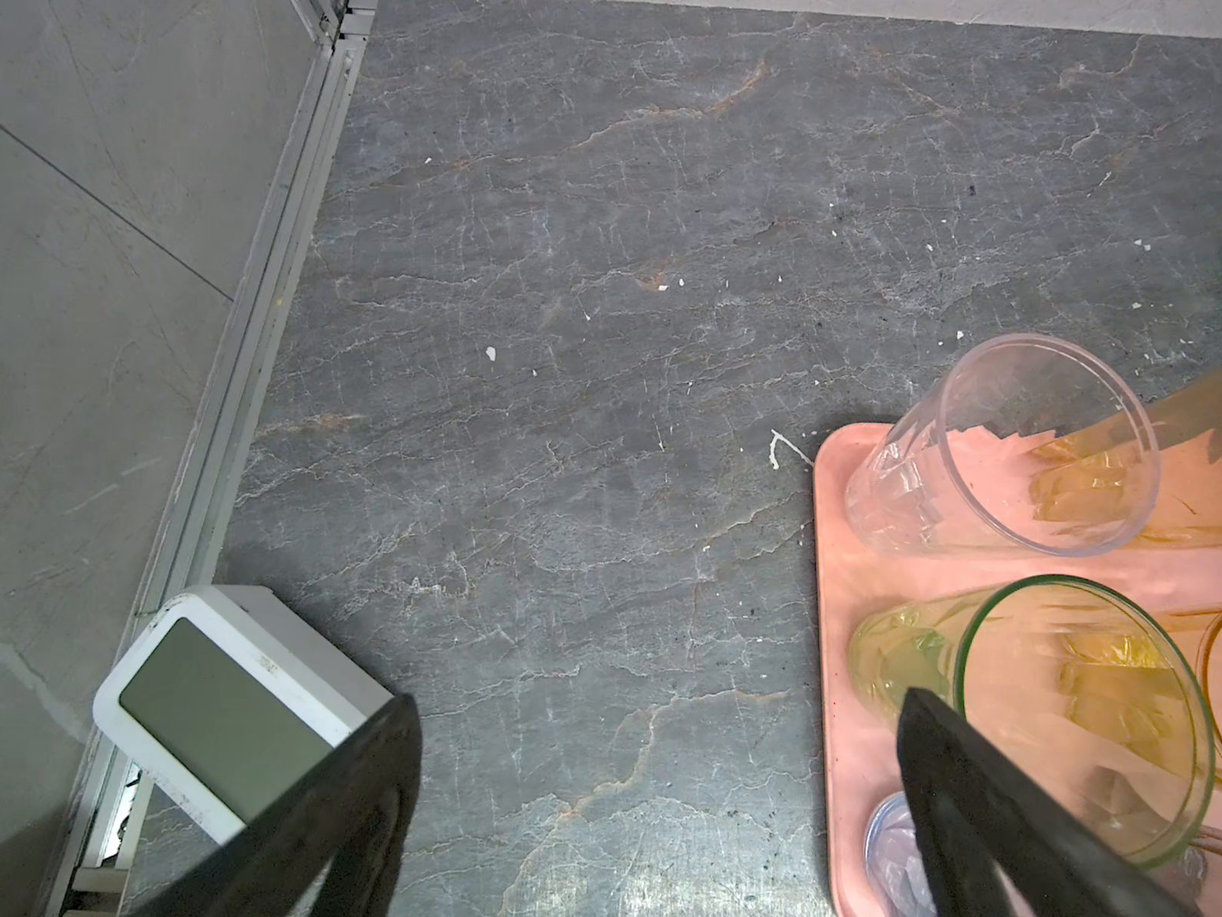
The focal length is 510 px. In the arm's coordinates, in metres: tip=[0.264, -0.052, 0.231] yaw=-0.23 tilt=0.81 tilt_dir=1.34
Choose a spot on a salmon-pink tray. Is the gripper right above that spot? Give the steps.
Salmon-pink tray: at (1168, 581)
Going straight down, the gripper lands at: (655, 665)
Offset right in the picture ≈ 0.318 m
Offset up in the picture ≈ 0.044 m
Picture right, in the arm's axes = (cos(yaw), sin(yaw)) = (cos(-0.23), sin(-0.23)) = (0.974, -0.228)
Picture up, in the arm's axes = (-sin(yaw), cos(yaw)) = (0.228, 0.974)
Move = offset right × picture right + offset up × picture up = 0.318 × (0.974, -0.228) + 0.044 × (0.228, 0.974) = (0.320, -0.030) m
Target = tip + move = (0.264, -0.052) + (0.320, -0.030) = (0.584, -0.082) m
Distance to move = √(0.320² + (-0.030)²) = 0.321 m
Lined up (within 0.02 m)? 0.321 ≥ 0.02, so no
